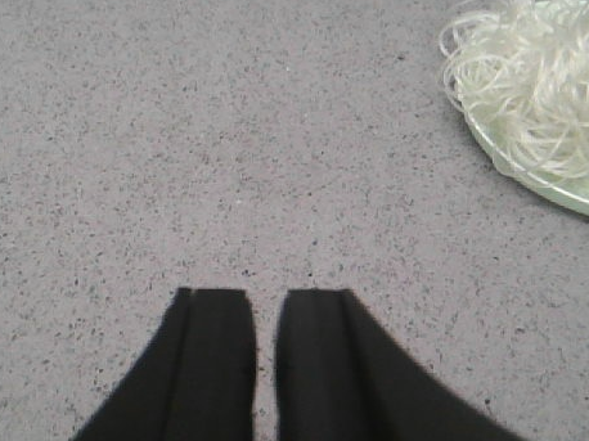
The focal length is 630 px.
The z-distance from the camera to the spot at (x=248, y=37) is 0.443 m.
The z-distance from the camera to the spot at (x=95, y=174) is 0.365 m.
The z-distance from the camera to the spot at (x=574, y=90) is 0.324 m.
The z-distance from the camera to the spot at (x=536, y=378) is 0.301 m.
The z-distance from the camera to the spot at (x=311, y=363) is 0.093 m.
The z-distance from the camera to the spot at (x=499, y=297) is 0.325 m.
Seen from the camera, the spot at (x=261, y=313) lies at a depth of 0.315 m.
